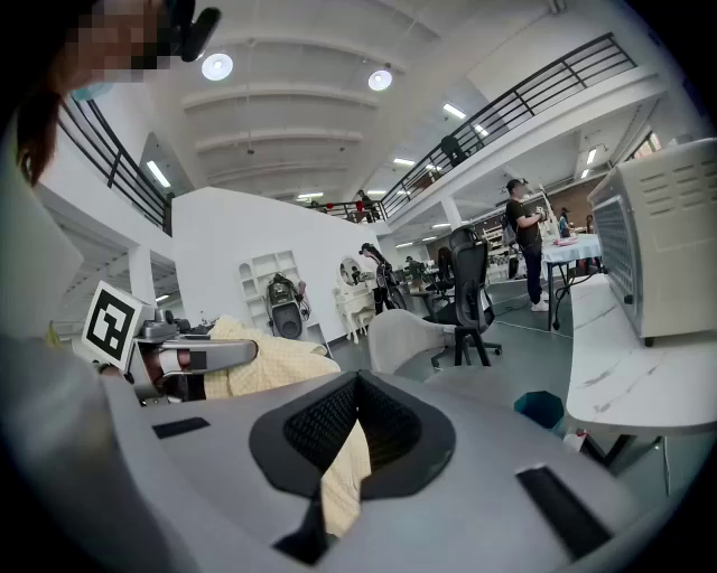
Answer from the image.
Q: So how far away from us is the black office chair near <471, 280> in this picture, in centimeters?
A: around 116.2 centimeters
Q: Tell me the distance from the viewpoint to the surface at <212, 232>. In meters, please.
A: around 2.127 meters
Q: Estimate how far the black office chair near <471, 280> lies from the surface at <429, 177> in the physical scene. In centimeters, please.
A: around 402.5 centimeters
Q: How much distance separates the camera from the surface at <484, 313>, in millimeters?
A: around 1107 millimeters
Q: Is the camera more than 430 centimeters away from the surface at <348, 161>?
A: yes
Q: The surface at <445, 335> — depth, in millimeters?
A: around 767 millimeters
